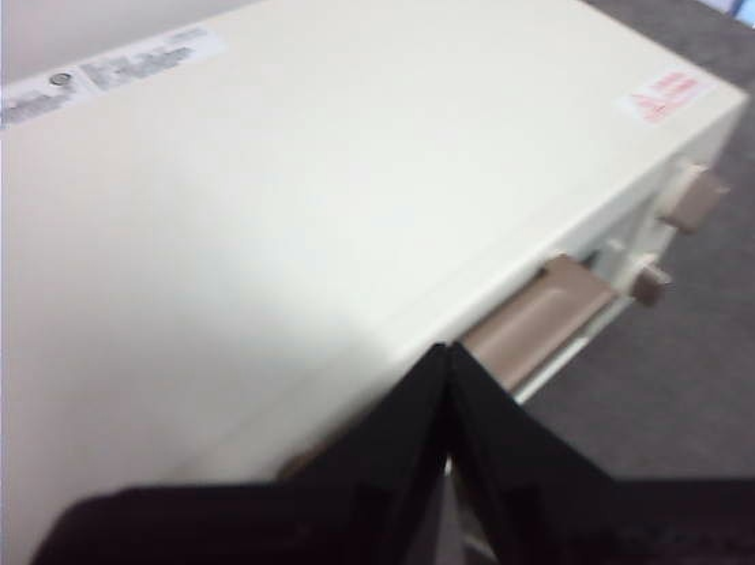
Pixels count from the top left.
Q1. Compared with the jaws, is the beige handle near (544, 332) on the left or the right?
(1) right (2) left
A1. (1)

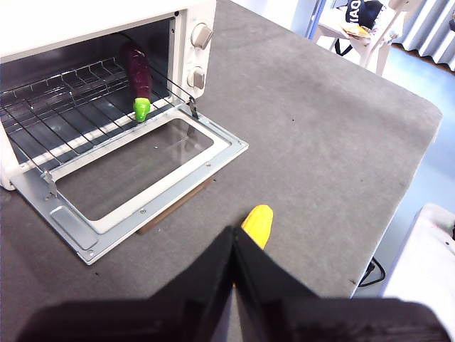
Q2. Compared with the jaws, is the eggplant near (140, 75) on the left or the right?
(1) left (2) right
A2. (1)

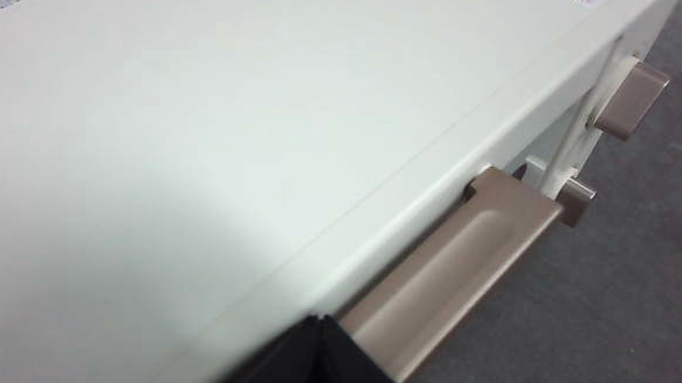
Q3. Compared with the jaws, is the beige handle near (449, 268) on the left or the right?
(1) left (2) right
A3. (2)

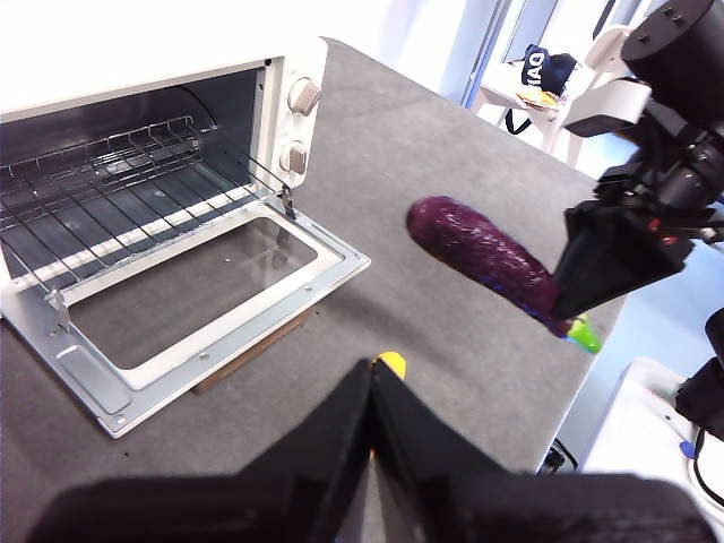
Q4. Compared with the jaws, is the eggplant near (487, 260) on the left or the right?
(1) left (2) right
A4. (2)

